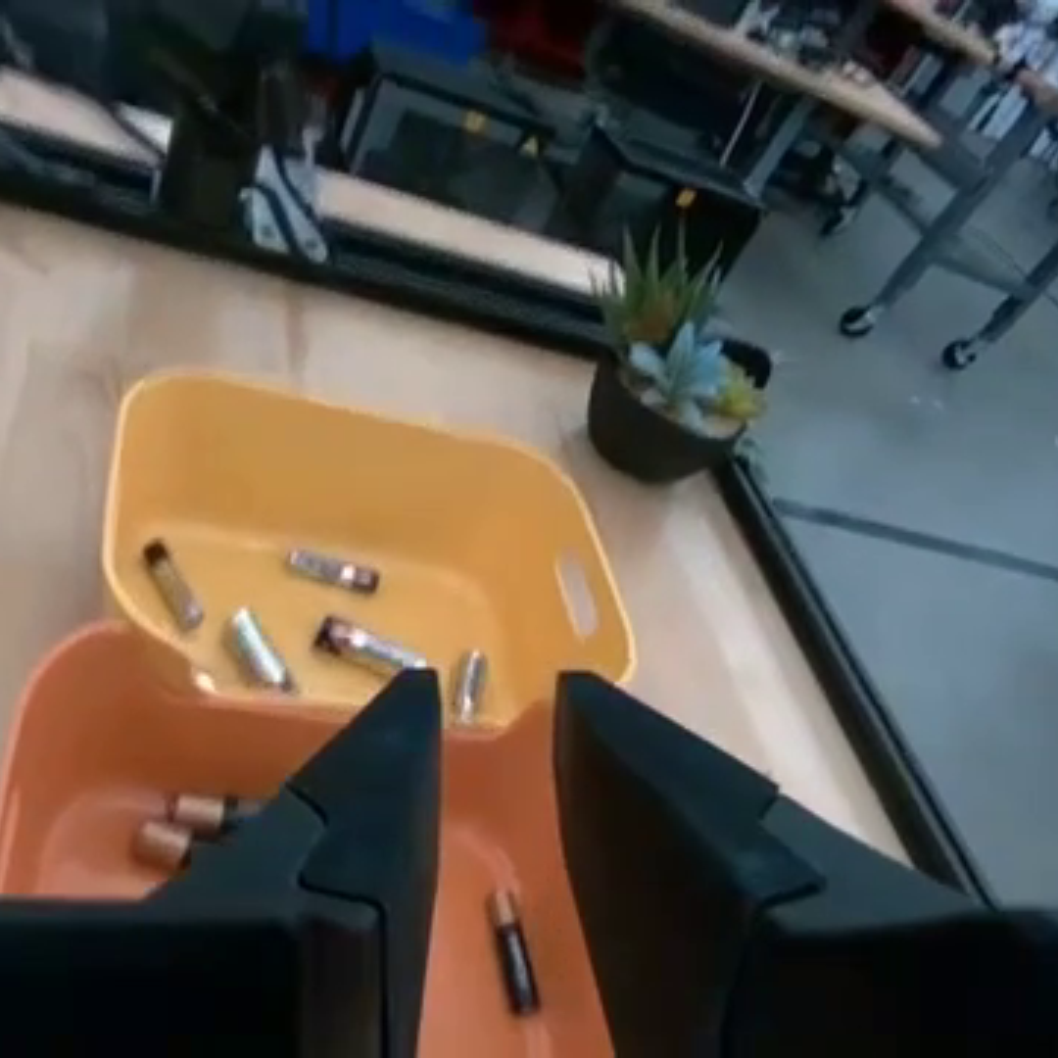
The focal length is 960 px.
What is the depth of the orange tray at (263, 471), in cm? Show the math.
True size ≈ 21.2 cm
Edges: (107, 515), (616, 592)
Apparent size = sqrt((616 - 107)^2 + (592 - 515)^2) = 515 px
Distance = focal length * true size / apparent size = 960 * 21.2 / 515 = 39.5 cm
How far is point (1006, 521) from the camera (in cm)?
279.0
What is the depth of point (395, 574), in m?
0.456
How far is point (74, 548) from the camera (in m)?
0.398
